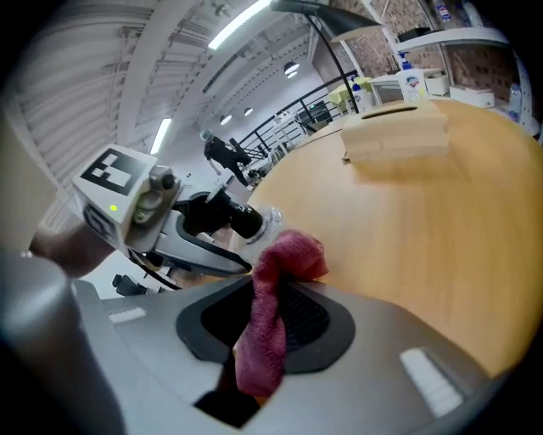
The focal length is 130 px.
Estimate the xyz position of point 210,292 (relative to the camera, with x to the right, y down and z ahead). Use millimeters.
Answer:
(-36, 48, 66)

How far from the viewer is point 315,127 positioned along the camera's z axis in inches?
88.22

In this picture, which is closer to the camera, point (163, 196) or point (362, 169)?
point (163, 196)

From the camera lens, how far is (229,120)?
400.4 centimetres

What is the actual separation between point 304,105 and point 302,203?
337.9 cm

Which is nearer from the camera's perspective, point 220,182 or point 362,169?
point 362,169

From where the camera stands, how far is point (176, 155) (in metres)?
3.704

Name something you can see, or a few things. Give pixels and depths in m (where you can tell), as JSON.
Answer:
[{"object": "red cloth", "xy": [271, 289], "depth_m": 0.089}, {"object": "pale wooden box", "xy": [395, 137]}, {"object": "dispenser", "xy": [254, 220], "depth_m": 0.130}]

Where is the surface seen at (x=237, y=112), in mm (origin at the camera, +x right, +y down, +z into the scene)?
(-1137, -3617, 3792)

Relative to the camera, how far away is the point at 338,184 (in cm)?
25.9

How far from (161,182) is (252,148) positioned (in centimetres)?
406.6

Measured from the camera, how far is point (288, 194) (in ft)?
1.193

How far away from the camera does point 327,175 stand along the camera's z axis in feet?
0.999

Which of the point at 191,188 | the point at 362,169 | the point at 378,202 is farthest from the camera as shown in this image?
the point at 362,169

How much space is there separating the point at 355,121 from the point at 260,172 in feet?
9.702

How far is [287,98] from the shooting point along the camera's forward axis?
126.06 inches

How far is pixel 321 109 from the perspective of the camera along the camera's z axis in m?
2.543

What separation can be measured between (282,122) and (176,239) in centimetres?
278.5
